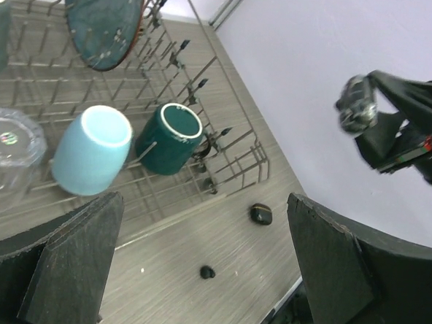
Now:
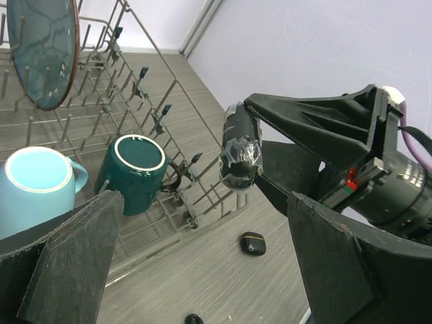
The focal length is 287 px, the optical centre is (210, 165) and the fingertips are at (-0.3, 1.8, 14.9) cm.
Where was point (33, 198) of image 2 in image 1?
[100, 150]
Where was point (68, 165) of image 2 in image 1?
[129, 125]
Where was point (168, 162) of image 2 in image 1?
[204, 132]
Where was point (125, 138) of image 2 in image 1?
[169, 105]
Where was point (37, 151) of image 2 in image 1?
[105, 110]
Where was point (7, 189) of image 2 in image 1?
[78, 139]
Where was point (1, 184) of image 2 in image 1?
[74, 134]
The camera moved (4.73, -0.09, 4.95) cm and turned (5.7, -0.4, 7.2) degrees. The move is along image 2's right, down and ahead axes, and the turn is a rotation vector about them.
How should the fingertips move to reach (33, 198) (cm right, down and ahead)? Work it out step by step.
Same point in image 1: (100, 150)
Lens distortion: small
Without the rotation = (100, 150) rotated by (-5.7, 0.4, -7.2) degrees = (103, 192)
Disparity in x = 103 − 33 = 70 px
Pixels from centre = 103 − 210 = -107 px
Depth = (focal length × move right − pixels from centre × move ahead) ÷ disparity = (287 × 4.73 − (-107) × 4.95) ÷ 70 = (1357.51 − (-529.65)) ÷ 70 = 1887.16 ÷ 70 = 27.0 cm
Right of the camera = (x − centre x) × depth ÷ focal length = (33 − 210) × 27.0 ÷ 287 = -16.7 cm
Down from the camera = (y − centre y) × depth ÷ focal length = (198 − 165) × 27.0 ÷ 287 = 3.1 cm
Offset = (right, down, depth) − fingertips = (-16.7, 3.1, 27.0) − (-0.3, 1.8, 14.9) = (-16.4, 1.3, 12.1) cm
Between the fingers? no
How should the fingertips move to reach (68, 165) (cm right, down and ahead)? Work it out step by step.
Same point in image 1: (129, 125)
Lens distortion: small
Without the rotation = (129, 125) rotated by (-5.7, 0.4, -7.2) degrees = (129, 164)
Disparity in x = 129 − 68 = 61 px
Pixels from centre = 129 − 210 = -81 px
Depth = (focal length × move right − pixels from centre × move ahead) ÷ disparity = (287 × 4.73 − (-81) × 4.95) ÷ 61 = (1357.51 − (-400.95)) ÷ 61 = 1758.46 ÷ 61 = 28.8 cm
Right of the camera = (x − centre x) × depth ÷ focal length = (68 − 210) × 28.8 ÷ 287 = -14.2 cm
Down from the camera = (y − centre y) × depth ÷ focal length = (165 − 165) × 28.8 ÷ 287 = 0.0 cm
Offset = (right, down, depth) − fingertips = (-14.2, 0.0, 28.8) − (-0.3, 1.8, 14.9) = (-13.9, -1.8, 13.9) cm
Between the fingers? no
